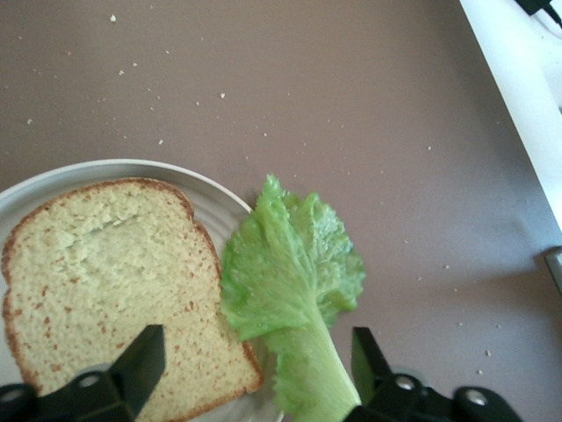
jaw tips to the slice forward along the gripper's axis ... 3.0 cm
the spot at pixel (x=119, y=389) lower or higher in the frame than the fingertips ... lower
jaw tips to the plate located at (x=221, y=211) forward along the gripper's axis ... 6.5 cm
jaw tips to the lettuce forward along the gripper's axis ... 4.9 cm
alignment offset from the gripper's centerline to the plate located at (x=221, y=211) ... 2.9 cm to the left; 5.3 cm up
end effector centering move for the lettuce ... 1.8 cm to the right; 1.7 cm up
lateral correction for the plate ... left
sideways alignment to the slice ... 8.5 cm to the left
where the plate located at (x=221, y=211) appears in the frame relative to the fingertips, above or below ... above
